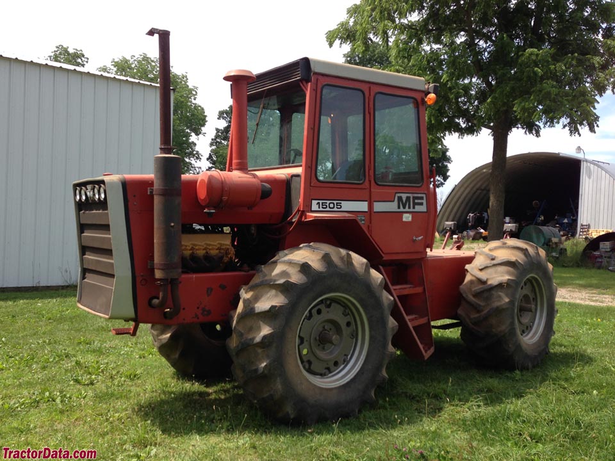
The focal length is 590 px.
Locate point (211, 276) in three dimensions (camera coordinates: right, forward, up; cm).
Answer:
(-76, 466, -36)

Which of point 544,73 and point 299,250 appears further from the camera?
point 544,73

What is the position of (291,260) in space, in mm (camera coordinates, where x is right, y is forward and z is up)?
(-124, 4461, -231)

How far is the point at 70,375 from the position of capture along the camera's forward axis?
577 centimetres

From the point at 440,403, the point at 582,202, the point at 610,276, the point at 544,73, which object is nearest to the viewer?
the point at 440,403

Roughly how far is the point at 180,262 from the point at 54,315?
538 centimetres

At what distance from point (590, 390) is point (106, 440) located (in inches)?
162

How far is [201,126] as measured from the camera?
39156 mm

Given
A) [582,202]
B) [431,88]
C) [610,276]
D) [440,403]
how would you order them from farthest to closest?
[582,202] → [610,276] → [431,88] → [440,403]

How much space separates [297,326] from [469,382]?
7.45ft

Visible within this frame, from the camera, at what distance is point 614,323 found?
874 centimetres

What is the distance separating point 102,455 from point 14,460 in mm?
544

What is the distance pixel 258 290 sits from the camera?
436 cm

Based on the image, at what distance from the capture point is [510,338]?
5922 mm

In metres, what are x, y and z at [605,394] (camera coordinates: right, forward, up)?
(2.60, 5.14, -1.43)

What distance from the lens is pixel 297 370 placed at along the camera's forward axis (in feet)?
14.4

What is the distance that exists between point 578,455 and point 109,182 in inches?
150

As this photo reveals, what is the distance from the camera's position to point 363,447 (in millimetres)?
3965

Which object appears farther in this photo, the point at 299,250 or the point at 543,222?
the point at 543,222

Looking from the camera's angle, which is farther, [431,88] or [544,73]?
[544,73]

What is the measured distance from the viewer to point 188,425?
4.49 meters

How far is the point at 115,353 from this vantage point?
22.3 ft

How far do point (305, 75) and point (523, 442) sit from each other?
3.33 metres
